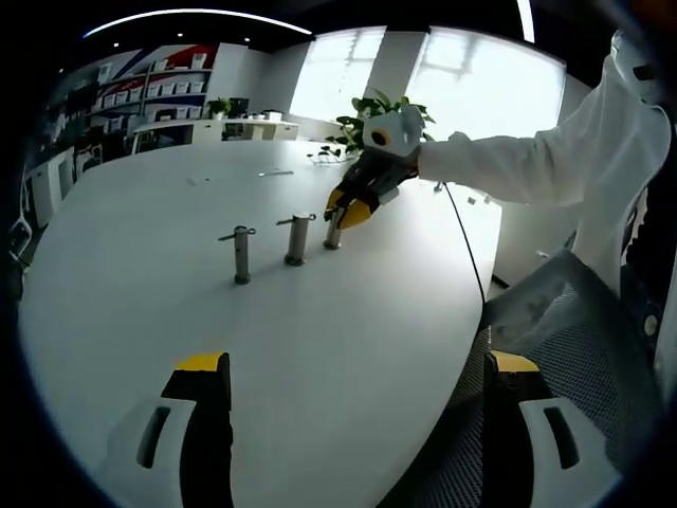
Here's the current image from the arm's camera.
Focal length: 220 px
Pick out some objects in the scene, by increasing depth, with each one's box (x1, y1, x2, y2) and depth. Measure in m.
- green potted plant: [308, 89, 435, 162], 0.777 m
- green potted plant: [207, 97, 232, 121], 2.214 m

